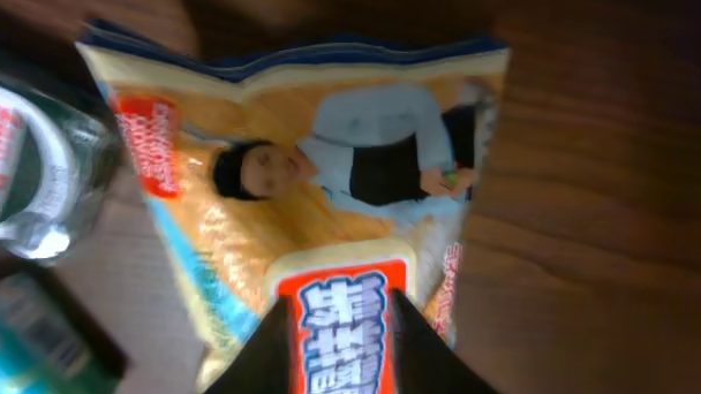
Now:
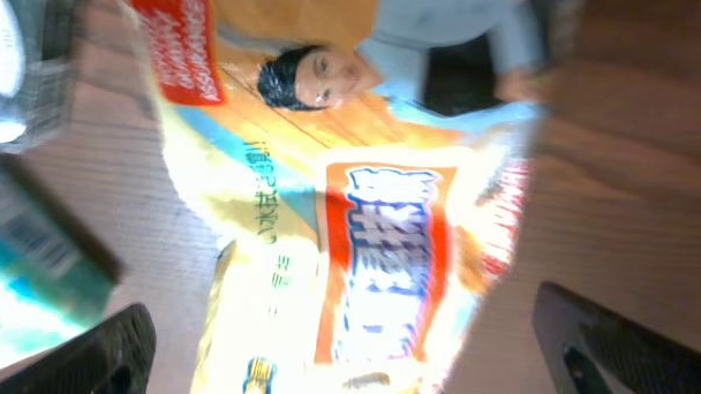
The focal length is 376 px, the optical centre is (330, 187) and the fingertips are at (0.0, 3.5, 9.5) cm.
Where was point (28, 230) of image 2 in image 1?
[48, 332]
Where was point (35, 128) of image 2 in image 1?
[74, 243]
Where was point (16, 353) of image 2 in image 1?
out of view
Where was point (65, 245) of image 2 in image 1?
[77, 345]
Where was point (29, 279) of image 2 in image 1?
[45, 381]
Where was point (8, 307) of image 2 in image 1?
out of view
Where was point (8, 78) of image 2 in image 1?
[63, 207]
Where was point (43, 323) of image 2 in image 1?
out of view
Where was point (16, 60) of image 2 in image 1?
[72, 193]
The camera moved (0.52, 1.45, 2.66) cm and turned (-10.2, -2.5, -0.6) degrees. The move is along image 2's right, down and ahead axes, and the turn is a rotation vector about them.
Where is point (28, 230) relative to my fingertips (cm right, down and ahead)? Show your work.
Match in image 1: (48, 332)
Lens distortion: small
With the camera's turn undone = (48, 332) rotated by (10.2, 2.5, 0.6) degrees = (84, 254)
Shift in x = 84 − 28 = 56 px
Pixels from centre = 84 − 330 = -246 px
Depth = (focal length × move right − pixels from centre × move ahead) / shift = (376 × 0.52 − (-246) × 2.66) / 56 = (195.52 − (-654.36)) / 56 = 849.88 / 56 = 15.2 cm
Right of the camera ≈ -12.4 cm
Down from the camera ≈ 1.8 cm
From the fingertips = (right, down, depth) − fingertips = (-12.4, 1.8, 15.2) − (0.0, 3.5, 9.5) = (-12.4, -1.7, 5.7) cm
Is that point where the fingertips would close? no
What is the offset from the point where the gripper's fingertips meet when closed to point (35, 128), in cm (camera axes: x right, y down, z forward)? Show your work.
Match in image 1: (74, 243)
Lens distortion: small
With the camera's turn undone = (74, 243) rotated by (10.2, 2.5, 0.6) degrees = (99, 173)
Shift in x = 99 − 35 = 64 px
Pixels from centre = 99 − 330 = -231 px
Depth = (focal length × move right − pixels from centre × move ahead) / shift = (376 × 0.52 − (-231) × 2.66) / 64 = (195.52 − (-614.46)) / 64 = 809.98 / 64 = 12.7 cm
Right of the camera = (x − centre x) × depth / focal length = (35 − 330) × 12.7 / 376 = -10.0 cm
Down from the camera = (y − centre y) × depth / focal length = (128 − 187) × 12.7 / 376 = -2.0 cm
From the fingertips = (right, down, depth) − fingertips = (-10.0, -2.0, 12.7) − (0.0, 3.5, 9.5) = (-10.0, -5.5, 3.2) cm
Is that point where the fingertips would close? no
